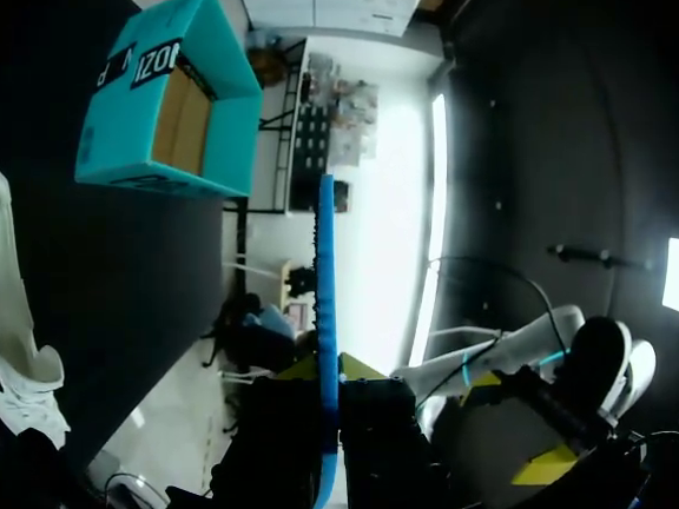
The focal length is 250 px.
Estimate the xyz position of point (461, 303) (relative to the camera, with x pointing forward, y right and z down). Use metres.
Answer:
(3.030, 1.647, 0.651)

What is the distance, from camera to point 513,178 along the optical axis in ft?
7.740

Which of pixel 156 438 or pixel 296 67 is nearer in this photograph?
pixel 156 438

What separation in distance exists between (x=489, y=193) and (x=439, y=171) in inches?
32.47

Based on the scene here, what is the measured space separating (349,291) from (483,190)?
229.6cm

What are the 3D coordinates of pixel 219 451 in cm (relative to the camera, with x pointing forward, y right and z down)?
(201.9, -142.5, 236.3)

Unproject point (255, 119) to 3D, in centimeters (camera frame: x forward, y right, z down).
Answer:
(54.3, -21.3, -34.6)

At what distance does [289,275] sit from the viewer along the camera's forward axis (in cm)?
285.7

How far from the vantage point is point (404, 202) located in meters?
3.163

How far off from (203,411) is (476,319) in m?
3.303

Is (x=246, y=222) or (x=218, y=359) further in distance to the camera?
(x=246, y=222)

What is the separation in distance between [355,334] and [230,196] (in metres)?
3.080

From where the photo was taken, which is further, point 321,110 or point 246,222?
point 246,222

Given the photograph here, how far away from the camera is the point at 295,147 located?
8.298 ft

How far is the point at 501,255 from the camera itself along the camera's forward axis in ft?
8.530

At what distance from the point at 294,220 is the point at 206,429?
104.68 inches

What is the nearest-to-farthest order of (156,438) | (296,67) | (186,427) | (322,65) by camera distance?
1. (156,438)
2. (186,427)
3. (322,65)
4. (296,67)

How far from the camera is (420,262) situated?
3.301m

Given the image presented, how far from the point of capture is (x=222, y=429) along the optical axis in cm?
222.1

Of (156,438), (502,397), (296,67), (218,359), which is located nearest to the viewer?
(502,397)

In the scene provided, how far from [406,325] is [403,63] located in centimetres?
379.6

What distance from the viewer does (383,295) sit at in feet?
10.789

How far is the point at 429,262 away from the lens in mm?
2847
